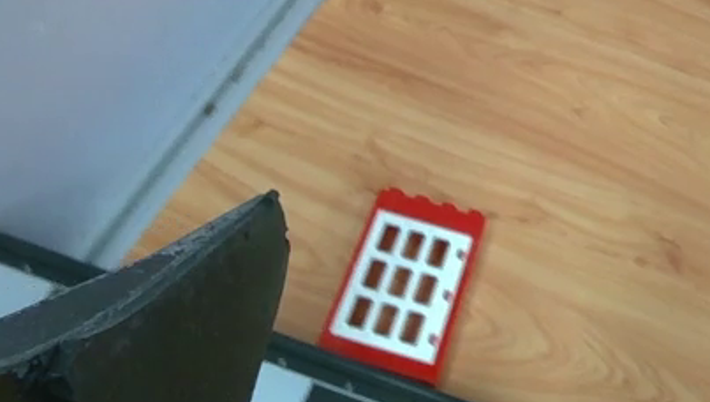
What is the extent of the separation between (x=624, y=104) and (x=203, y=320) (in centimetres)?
43.4

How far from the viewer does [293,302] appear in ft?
1.478

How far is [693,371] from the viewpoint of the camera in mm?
409

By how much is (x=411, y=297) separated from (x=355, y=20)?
224 mm

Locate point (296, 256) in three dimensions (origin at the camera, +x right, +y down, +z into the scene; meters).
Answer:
(-0.031, 0.031, 0.464)

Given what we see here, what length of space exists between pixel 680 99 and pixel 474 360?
230 millimetres

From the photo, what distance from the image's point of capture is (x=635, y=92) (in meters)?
0.495

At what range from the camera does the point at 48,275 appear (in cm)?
43.0

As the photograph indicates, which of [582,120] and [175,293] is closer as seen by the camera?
[175,293]

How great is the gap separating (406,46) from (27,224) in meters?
0.251

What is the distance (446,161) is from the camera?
0.483 metres

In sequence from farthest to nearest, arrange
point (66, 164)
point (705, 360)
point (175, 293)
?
point (66, 164) > point (705, 360) > point (175, 293)

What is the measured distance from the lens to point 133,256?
47.5 centimetres

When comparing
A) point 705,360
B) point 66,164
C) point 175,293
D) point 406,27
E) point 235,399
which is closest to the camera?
point 175,293

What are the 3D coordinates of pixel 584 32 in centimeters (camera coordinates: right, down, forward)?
(16.4, -12.1, 52.3)

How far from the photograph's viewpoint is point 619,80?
19.75 inches

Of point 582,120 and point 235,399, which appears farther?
point 582,120

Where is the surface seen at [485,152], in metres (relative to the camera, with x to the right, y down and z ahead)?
(0.084, -0.031, 0.485)

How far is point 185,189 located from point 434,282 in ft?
0.554

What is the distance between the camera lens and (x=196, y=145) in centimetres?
51.3

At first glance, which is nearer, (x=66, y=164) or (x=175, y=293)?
(x=175, y=293)

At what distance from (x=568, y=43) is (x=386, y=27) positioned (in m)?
0.129

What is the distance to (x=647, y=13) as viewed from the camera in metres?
0.527
